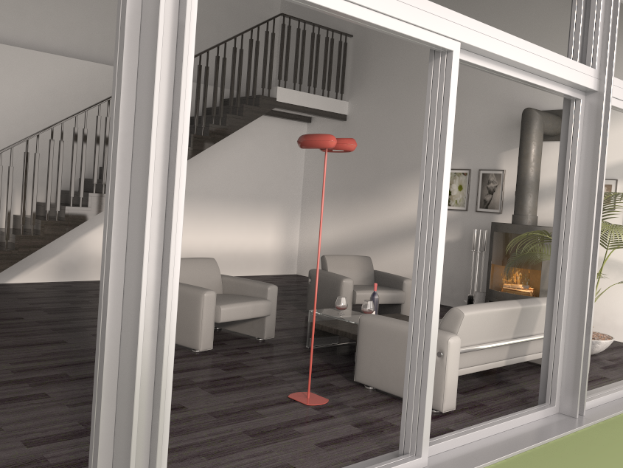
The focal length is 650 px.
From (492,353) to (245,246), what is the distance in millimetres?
6533

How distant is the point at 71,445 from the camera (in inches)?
135

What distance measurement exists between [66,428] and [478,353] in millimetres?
2772

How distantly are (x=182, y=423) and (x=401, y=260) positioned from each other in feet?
20.9

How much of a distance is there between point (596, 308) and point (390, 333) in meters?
4.08

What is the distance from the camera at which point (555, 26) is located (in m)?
8.04

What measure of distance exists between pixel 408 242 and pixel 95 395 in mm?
7777

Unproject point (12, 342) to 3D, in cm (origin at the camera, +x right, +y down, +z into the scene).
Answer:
(-247, 90, 544)

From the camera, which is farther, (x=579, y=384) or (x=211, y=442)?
(x=579, y=384)

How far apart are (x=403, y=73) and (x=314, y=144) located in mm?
6089

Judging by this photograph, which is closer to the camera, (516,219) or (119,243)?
(119,243)

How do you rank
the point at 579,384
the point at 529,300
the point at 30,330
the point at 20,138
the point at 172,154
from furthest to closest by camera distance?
1. the point at 20,138
2. the point at 30,330
3. the point at 529,300
4. the point at 579,384
5. the point at 172,154

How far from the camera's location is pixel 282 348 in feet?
19.4

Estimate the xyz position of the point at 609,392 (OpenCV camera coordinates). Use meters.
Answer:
(2.24, 1.19, 4.93)

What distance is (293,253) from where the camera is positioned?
1157 cm

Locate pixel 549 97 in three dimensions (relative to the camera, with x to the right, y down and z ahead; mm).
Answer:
(2972, -1707, 8093)

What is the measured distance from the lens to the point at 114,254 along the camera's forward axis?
2.26 m

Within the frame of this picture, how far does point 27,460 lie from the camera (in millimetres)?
3216

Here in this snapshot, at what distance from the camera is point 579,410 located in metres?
4.51

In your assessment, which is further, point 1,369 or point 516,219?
point 516,219

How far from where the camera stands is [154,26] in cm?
217

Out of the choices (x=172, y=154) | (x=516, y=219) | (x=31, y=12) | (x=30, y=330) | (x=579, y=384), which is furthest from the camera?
(x=31, y=12)

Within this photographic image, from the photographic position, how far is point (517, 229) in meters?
7.60
